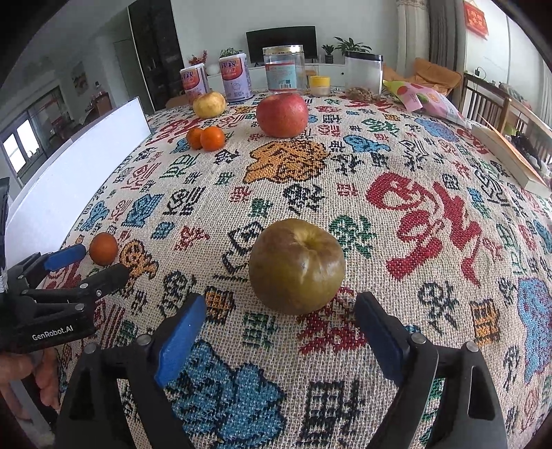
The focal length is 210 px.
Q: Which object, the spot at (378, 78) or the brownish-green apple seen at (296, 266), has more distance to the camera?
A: the spot at (378, 78)
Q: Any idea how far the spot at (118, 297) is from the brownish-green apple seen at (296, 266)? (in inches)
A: ~5.7 in
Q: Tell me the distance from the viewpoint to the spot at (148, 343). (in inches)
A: ~2.4 in
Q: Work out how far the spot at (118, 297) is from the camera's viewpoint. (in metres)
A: ~0.128 m
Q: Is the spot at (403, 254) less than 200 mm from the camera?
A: yes
